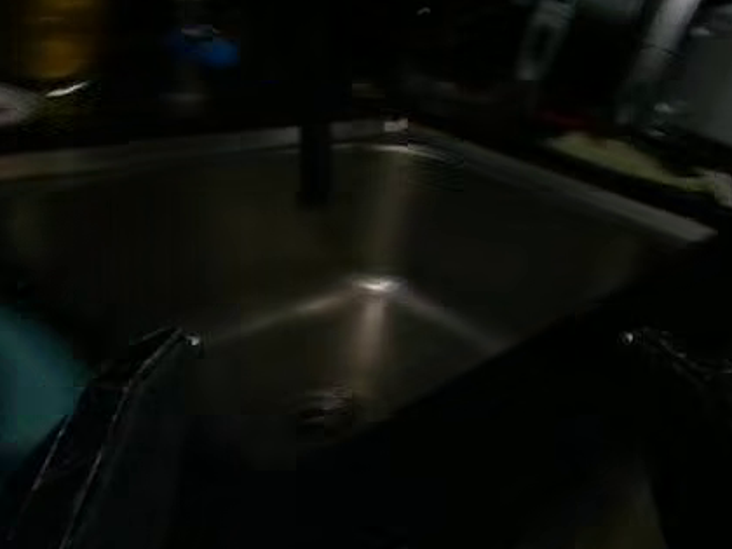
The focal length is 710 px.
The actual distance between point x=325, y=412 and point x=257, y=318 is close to 132 mm.
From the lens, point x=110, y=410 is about 84 mm away.
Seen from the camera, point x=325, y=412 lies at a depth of 646 mm.
